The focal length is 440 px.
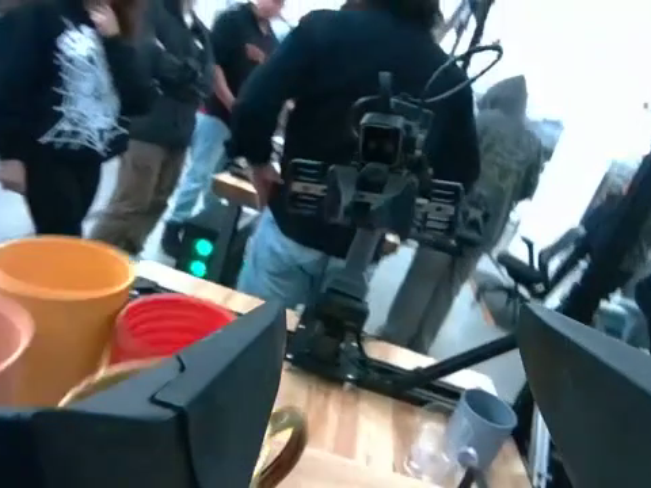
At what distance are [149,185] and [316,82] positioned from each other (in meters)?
1.545

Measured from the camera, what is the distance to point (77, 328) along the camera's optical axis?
0.295 metres

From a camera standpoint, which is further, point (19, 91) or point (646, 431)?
point (19, 91)

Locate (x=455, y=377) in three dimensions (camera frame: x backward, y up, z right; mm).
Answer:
(-826, -259, 251)

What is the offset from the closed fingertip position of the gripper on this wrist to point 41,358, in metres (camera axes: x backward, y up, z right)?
(-0.189, -0.053, -0.201)

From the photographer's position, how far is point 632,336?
6.615 ft

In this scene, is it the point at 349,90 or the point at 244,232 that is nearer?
the point at 349,90

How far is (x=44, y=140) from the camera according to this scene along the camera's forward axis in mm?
1360

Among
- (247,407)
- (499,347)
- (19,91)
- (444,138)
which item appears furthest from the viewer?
(19,91)

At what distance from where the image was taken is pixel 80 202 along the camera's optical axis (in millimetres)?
1522

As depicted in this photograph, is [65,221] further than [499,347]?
Yes

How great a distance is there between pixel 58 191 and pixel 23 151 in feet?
0.493

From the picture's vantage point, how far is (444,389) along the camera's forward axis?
2.602 feet

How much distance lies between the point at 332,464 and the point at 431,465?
0.309m

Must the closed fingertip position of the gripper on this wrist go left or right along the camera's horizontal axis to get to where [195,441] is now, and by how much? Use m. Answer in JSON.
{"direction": "left", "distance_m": 0.039}

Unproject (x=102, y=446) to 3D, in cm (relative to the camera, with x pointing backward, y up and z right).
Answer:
(-4.3, -1.9, -2.1)

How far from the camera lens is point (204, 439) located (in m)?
0.063

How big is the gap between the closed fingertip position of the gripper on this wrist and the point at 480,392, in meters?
0.661

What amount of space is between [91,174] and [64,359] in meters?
1.390

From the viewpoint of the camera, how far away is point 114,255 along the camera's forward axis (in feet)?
1.147

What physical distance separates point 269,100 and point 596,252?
0.699 metres

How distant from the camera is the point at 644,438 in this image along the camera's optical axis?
59 mm

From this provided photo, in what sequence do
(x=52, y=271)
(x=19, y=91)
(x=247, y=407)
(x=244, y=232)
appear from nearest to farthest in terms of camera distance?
(x=247, y=407), (x=52, y=271), (x=19, y=91), (x=244, y=232)

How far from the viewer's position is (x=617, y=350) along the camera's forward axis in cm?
7.2

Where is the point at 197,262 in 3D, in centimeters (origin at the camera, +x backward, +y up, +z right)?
(-228.9, -9.3, -63.8)

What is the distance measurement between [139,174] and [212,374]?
2.299 m

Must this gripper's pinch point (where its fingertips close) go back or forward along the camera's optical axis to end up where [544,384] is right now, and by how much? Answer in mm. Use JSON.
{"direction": "back", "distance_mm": 21}
